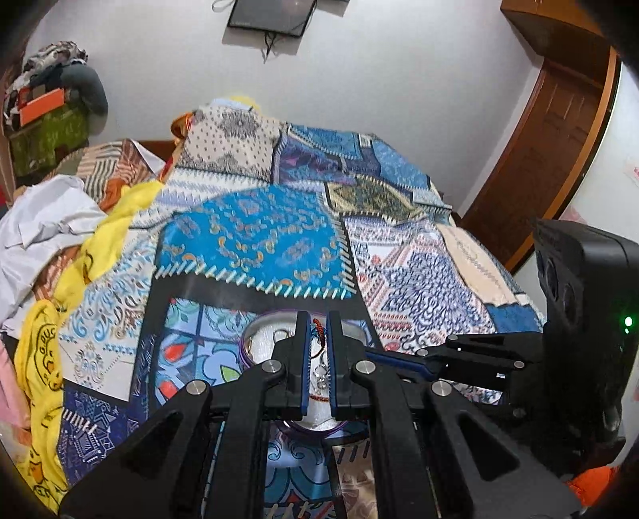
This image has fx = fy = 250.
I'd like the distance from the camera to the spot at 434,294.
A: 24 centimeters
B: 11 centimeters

A

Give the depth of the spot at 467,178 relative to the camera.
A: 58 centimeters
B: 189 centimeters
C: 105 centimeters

B

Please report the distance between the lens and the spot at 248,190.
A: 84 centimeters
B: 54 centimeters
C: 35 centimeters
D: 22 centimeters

C

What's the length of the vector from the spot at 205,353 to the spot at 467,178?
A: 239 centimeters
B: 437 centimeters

A

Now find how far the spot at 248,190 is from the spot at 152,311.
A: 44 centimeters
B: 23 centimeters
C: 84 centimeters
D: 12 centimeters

B

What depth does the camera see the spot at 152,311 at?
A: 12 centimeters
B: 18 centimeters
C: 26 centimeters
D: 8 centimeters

B

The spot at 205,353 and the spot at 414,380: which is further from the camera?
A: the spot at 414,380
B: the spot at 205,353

B

